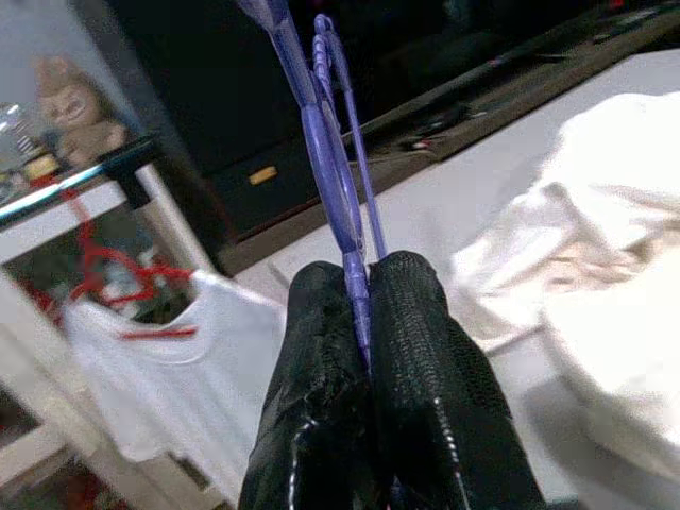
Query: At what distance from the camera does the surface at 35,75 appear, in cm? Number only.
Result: 86.6
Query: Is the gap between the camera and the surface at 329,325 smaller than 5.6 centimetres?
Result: no
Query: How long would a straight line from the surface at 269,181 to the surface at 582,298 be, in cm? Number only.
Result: 72.5
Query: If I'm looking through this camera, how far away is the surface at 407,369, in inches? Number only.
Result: 2.4
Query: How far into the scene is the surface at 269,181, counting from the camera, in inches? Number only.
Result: 35.6
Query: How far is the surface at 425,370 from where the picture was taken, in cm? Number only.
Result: 6.0
